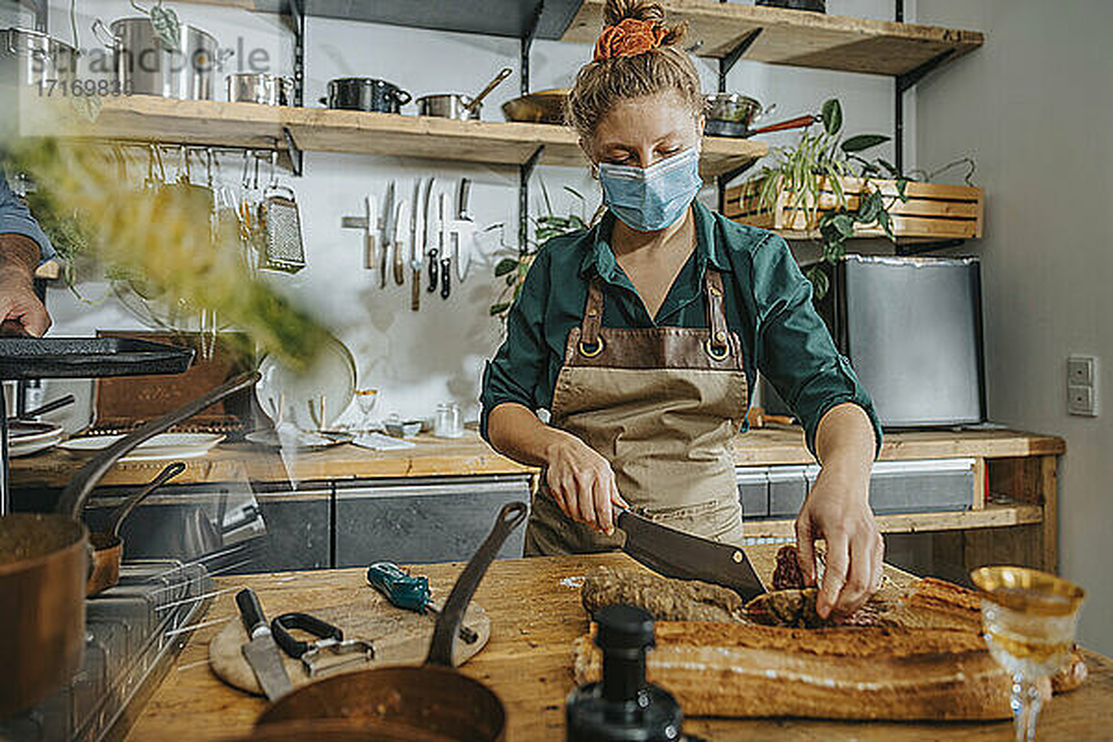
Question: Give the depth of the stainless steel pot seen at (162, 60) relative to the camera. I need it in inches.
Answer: 95.6

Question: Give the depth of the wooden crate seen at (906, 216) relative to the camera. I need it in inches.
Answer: 112.9

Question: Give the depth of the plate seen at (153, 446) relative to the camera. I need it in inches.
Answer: 81.5

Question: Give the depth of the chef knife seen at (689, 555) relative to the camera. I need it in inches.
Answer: 59.0

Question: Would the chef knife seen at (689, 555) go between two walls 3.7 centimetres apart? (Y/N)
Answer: N.

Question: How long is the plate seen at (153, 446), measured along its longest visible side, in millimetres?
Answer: 297

